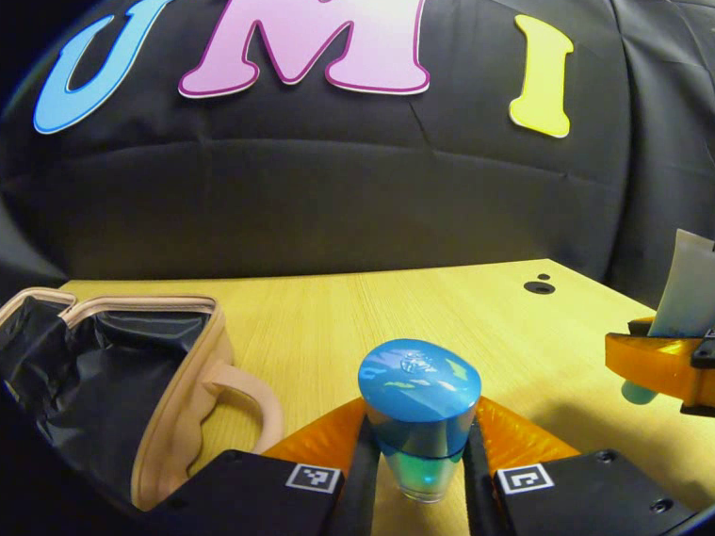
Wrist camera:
In this picture, how far from the camera is the point at [221, 178] (cm)? Tell me briefly.
About 40.2 cm from the camera.
I'd like to know which is nearer the camera: the point at [235, 335] or the point at [577, 140]. Tell me briefly.
The nearer one is the point at [235, 335].
distance the point at [637, 106] and the point at [235, 335]
Answer in cm. Tell me briefly.
Just about 97.2 cm.
